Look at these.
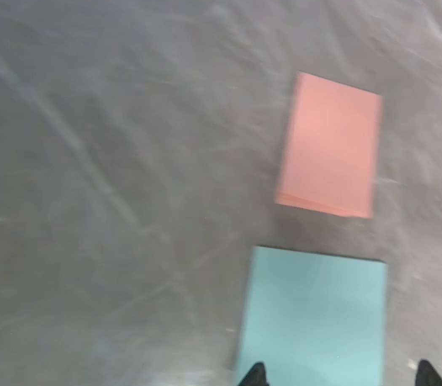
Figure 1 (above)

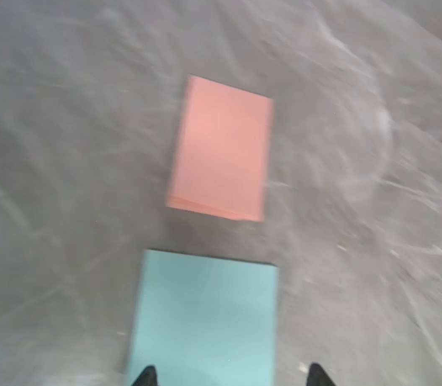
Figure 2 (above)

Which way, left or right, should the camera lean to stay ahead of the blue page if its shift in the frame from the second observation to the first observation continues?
Right.
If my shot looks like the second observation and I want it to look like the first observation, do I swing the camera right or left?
Left.
